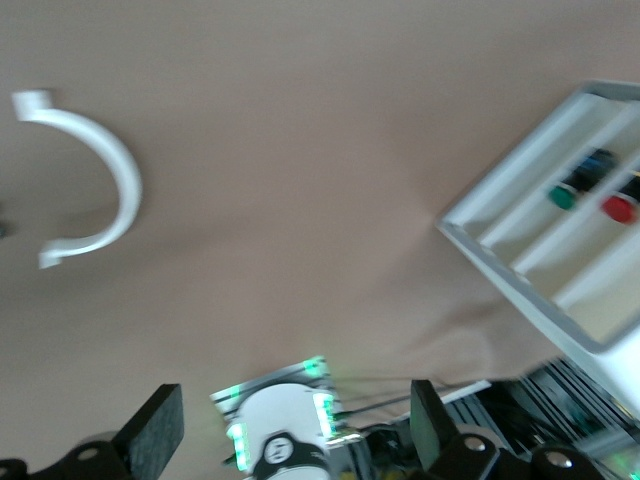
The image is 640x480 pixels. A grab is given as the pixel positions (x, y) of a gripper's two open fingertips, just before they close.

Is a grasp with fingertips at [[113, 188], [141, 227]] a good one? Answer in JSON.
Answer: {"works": false, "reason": "slips"}

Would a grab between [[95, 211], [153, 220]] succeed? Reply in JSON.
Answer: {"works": true}

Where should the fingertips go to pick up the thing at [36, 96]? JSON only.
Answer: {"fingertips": [[109, 189], [147, 191]]}

